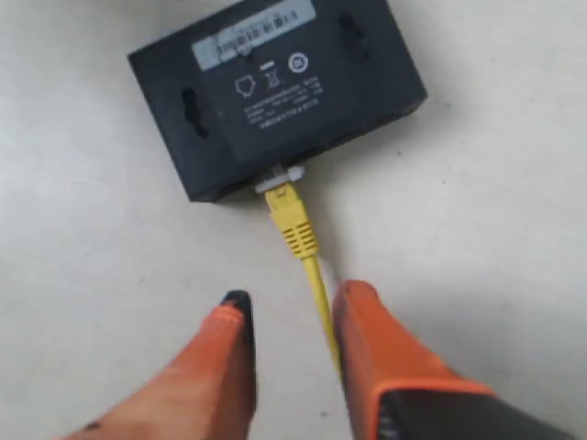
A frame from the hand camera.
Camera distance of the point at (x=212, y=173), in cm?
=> about 14.7 centimetres
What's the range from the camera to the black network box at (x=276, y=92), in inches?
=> about 5.7 inches
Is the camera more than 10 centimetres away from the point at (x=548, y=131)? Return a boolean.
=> true
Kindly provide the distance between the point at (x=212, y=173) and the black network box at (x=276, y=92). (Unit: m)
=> about 0.033 metres
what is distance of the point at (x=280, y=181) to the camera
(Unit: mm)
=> about 151 millimetres
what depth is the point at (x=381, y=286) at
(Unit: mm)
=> about 165 millimetres
